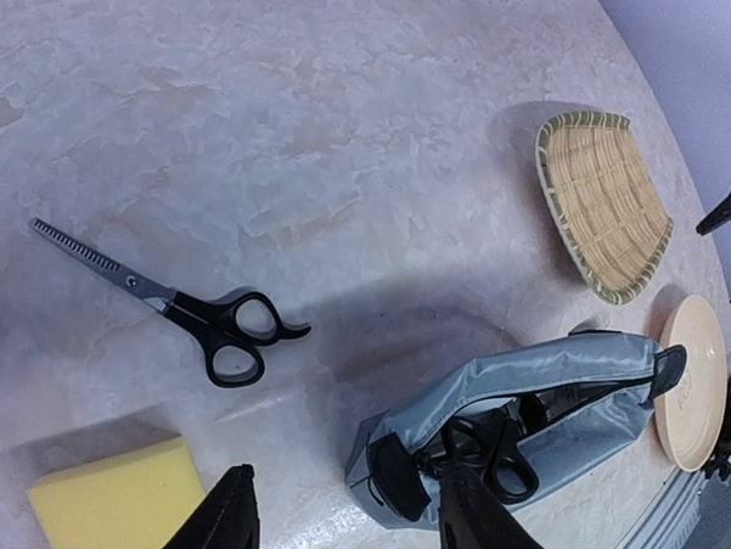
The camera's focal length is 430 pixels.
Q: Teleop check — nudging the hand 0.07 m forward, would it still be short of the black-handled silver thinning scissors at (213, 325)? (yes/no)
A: Yes
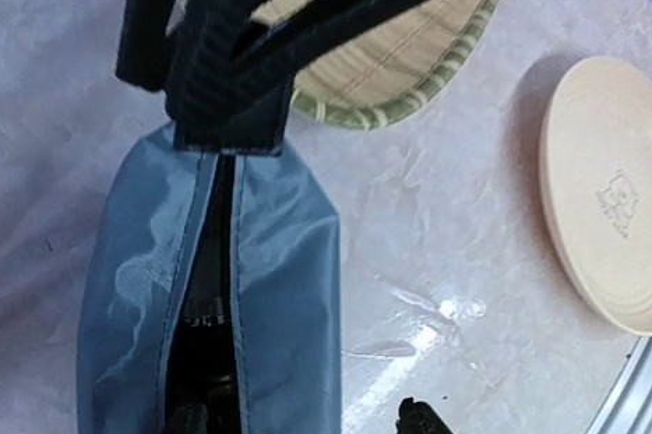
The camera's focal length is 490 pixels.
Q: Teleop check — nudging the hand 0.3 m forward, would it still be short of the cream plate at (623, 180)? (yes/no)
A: No
